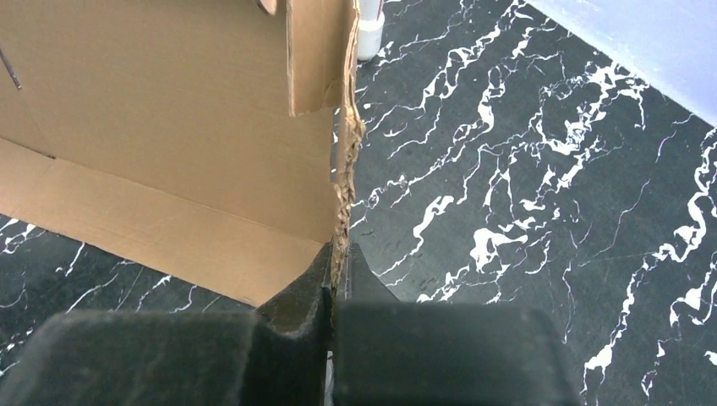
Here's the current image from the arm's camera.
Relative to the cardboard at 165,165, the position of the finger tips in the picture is lower.
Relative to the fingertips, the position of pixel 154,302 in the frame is lower.
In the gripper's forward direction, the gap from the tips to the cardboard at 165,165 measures 111 millimeters.
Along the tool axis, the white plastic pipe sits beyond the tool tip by 261 millimeters.
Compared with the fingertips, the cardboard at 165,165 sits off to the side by 131 millimeters to the left.
